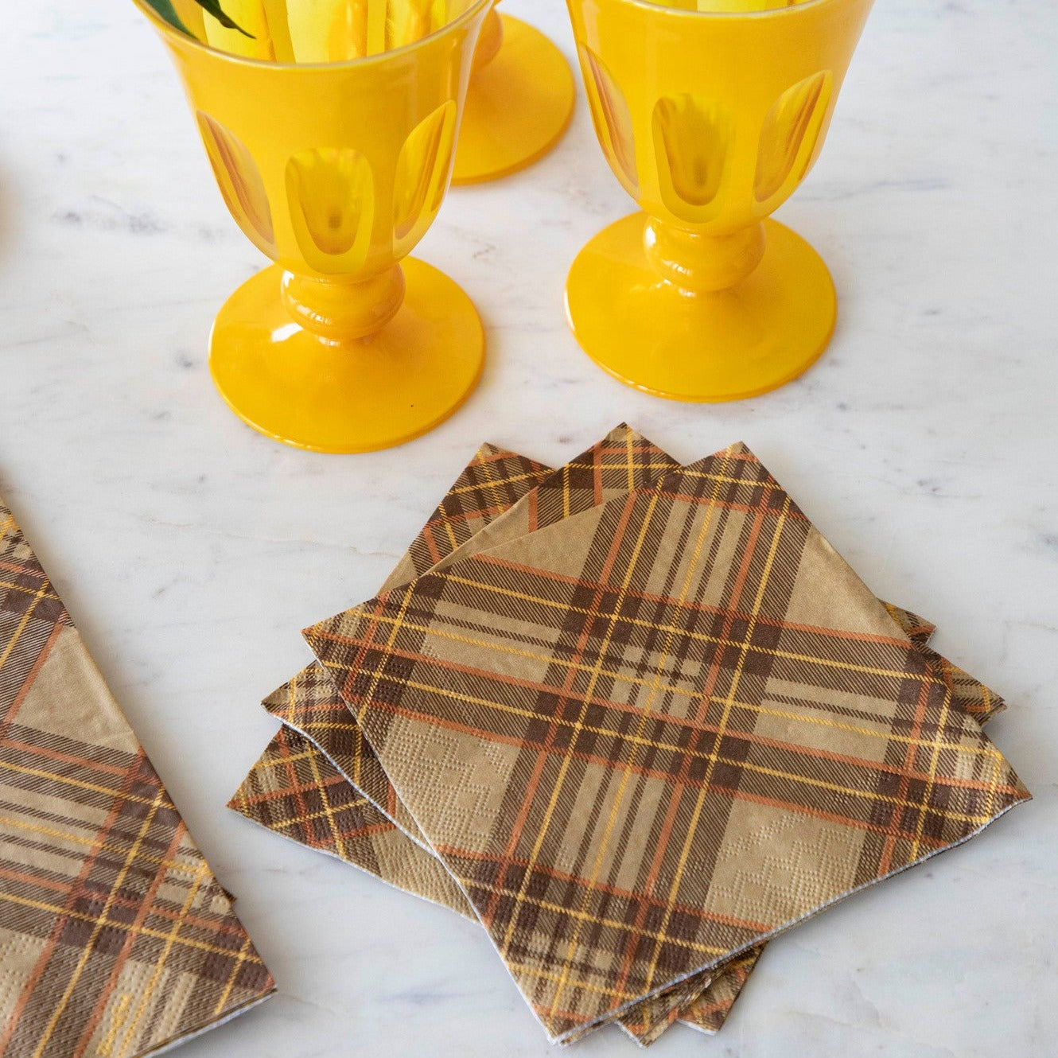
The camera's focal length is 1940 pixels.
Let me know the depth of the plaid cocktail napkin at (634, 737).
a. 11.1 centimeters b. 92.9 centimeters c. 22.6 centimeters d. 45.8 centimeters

d.

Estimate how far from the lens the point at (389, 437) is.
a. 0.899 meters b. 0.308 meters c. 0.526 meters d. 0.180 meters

c.

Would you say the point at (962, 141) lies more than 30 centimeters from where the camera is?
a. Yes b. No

a.

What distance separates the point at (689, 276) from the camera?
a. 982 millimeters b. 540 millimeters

b.

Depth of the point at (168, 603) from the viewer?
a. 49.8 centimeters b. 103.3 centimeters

a.

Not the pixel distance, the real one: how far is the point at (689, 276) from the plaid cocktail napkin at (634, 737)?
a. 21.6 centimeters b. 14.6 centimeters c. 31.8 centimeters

b.

